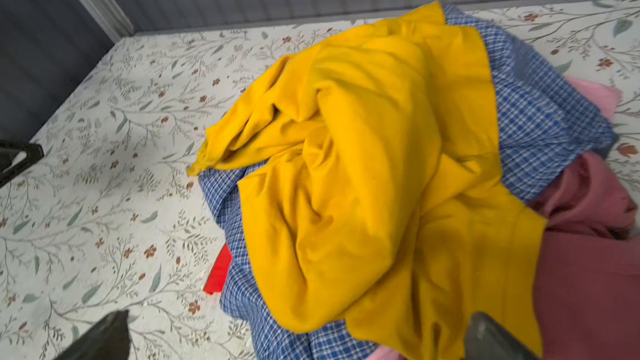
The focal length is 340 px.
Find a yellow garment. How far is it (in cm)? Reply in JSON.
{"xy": [393, 240], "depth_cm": 18.1}
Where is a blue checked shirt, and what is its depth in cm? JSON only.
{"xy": [551, 124], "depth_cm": 24.5}
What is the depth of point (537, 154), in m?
0.25
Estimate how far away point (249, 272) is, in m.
0.28
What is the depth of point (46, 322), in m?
0.42
